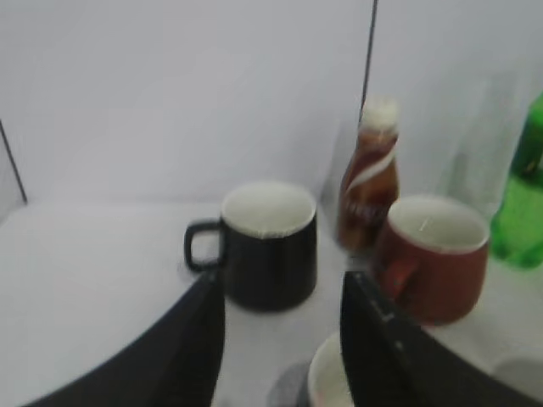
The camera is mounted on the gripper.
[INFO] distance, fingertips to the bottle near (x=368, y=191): 29.5 cm
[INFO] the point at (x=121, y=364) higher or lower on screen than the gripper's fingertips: lower
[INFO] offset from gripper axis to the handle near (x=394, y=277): right 8.9 cm / down 10.0 cm
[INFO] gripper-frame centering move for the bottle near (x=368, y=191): right 8.8 cm / down 6.9 cm
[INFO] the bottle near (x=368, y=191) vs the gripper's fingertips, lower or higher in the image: higher
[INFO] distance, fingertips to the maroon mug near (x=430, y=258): 23.1 cm
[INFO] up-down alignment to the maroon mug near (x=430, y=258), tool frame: down 8.7 cm
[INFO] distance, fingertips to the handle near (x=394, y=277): 21.9 cm
